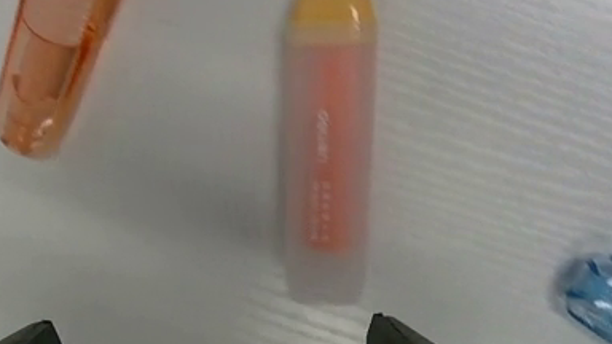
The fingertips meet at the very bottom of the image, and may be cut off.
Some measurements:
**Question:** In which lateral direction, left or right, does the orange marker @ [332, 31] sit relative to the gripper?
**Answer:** right

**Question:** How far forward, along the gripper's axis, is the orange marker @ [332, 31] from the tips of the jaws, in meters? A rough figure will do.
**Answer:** approximately 0.07m

